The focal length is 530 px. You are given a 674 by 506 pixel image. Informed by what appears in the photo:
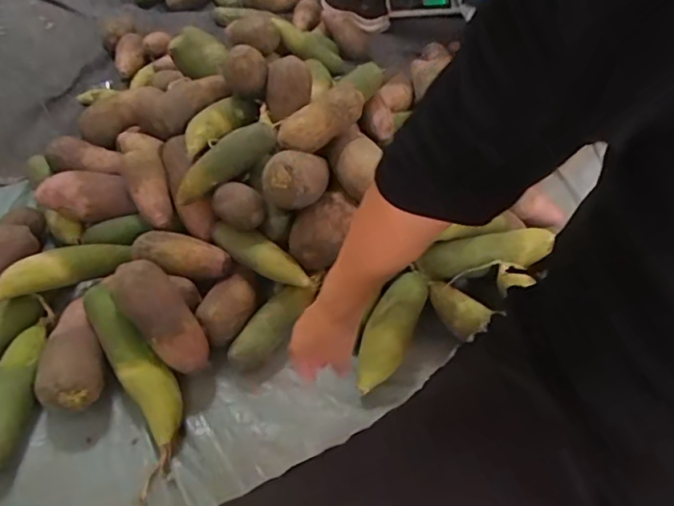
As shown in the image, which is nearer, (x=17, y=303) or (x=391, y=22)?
(x=17, y=303)

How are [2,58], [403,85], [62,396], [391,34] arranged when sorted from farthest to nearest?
[391,34] → [2,58] → [403,85] → [62,396]

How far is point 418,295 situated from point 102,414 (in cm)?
44.9

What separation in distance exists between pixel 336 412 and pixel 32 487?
1.177 ft

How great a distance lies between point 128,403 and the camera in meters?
0.69

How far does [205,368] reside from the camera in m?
0.71

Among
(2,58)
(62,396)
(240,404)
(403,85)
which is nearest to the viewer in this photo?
(62,396)

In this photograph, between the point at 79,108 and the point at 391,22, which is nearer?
the point at 79,108

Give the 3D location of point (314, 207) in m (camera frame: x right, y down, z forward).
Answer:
(-0.033, -0.065, 0.755)

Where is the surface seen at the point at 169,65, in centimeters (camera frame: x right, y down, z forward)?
(-36.2, -40.5, 114.1)

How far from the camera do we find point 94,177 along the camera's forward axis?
84.7cm

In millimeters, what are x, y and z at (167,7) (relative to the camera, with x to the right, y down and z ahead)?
(-484, -698, 1502)

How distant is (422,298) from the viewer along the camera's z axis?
0.76 metres

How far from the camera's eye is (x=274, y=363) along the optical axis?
726 millimetres

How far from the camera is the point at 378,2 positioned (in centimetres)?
145.8

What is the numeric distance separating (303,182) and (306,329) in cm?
23.6

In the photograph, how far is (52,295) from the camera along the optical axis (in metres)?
0.77

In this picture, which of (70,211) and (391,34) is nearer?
(70,211)

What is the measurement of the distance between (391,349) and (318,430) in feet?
0.47

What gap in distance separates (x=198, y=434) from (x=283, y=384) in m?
0.12

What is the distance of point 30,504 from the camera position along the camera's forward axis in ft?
1.88

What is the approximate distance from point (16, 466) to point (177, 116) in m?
0.54

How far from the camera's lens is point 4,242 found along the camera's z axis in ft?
2.46
